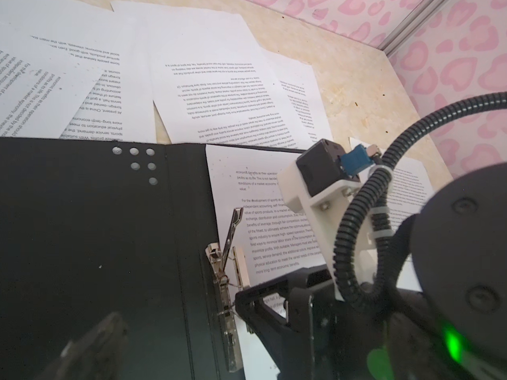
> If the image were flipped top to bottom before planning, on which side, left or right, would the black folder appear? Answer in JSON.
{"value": "left"}
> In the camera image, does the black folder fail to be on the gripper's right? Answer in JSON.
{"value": "yes"}
